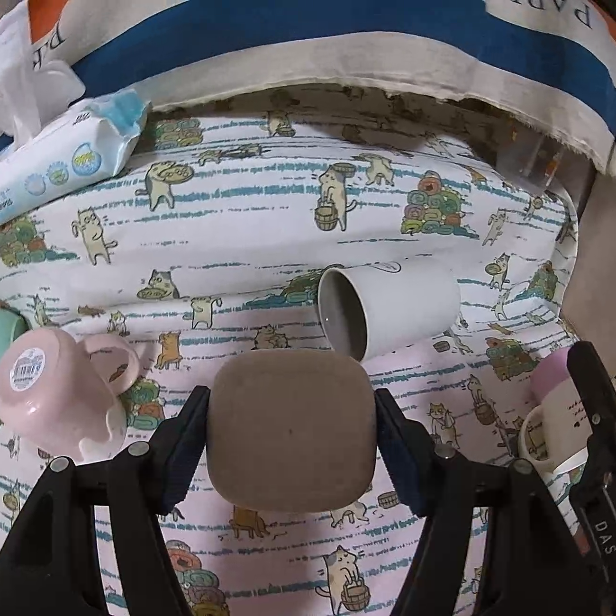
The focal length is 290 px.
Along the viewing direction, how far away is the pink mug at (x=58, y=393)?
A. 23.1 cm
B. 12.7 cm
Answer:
B.
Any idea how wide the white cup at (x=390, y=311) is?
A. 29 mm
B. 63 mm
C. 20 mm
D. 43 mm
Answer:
B.
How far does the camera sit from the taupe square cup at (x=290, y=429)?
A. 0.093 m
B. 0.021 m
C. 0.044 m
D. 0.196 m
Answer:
A.
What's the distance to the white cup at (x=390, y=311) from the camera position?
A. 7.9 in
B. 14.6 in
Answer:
A.
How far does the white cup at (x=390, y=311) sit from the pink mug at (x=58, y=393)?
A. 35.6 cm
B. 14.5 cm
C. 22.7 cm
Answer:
C.
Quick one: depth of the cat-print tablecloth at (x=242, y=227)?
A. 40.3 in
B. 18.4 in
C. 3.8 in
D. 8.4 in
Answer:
D.
